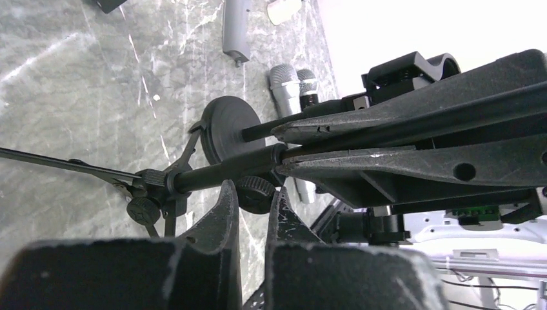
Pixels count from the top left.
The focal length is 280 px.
**From the jaws, how far left or right is the tripod stand located at (212, 171)?**
left by 1.2 in

**Do you know how far the fingertips are from the microphones located at (283, 77)?**
12.6 in

**how far in front of the tool tip is the tripod stand located at (212, 171), along the approach**
0.7 in

